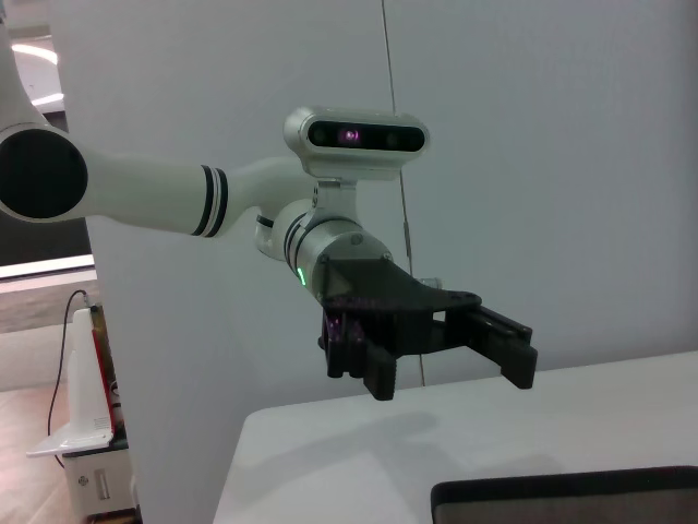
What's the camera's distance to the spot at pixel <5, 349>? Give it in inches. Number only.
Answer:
167.9
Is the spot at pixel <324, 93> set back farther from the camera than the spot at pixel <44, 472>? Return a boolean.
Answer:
false
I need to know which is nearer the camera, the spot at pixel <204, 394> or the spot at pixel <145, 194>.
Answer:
spot at pixel <145, 194>
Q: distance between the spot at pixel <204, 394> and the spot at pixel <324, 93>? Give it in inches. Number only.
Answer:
16.4
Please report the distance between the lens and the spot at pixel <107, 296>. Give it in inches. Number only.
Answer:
33.5
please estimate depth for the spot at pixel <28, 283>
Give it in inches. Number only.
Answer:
189.6
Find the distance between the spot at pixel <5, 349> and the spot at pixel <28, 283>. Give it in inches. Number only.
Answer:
27.4
